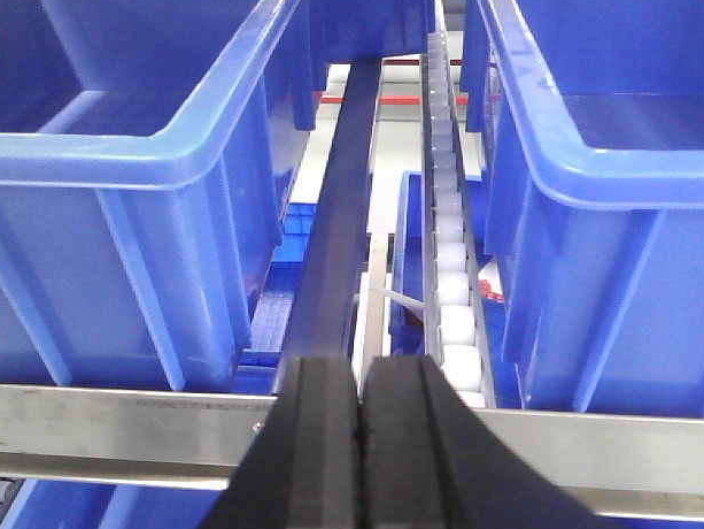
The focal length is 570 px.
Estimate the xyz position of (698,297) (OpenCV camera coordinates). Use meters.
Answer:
(0.149, 0.014, 0.246)

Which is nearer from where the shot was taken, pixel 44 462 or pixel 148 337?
pixel 148 337

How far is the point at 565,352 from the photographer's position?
0.280 m

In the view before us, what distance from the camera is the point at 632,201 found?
8.07 inches

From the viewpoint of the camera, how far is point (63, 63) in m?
0.679

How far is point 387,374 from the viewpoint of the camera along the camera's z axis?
10.7cm

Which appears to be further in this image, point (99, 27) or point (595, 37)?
point (99, 27)

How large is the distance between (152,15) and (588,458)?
0.602 meters

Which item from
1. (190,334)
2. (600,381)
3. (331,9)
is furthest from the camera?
(331,9)

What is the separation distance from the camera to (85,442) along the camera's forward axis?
350mm

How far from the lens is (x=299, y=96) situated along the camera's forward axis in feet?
1.717

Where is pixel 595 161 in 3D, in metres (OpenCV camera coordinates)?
(0.088, -0.037, 0.206)

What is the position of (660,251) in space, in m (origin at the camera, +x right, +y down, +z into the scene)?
(0.124, -0.005, 0.229)

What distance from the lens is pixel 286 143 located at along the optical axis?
493 millimetres

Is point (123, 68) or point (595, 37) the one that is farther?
point (123, 68)

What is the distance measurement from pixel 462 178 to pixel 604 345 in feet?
0.959

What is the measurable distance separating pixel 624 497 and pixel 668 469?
0.036 metres

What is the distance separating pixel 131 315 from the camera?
0.998 feet

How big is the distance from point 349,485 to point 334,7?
64.7 centimetres

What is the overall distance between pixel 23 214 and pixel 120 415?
131 mm

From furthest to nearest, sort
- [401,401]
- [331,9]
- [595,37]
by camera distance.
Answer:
[331,9]
[595,37]
[401,401]

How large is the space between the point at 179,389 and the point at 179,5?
1.507 feet

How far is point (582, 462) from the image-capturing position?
317 mm
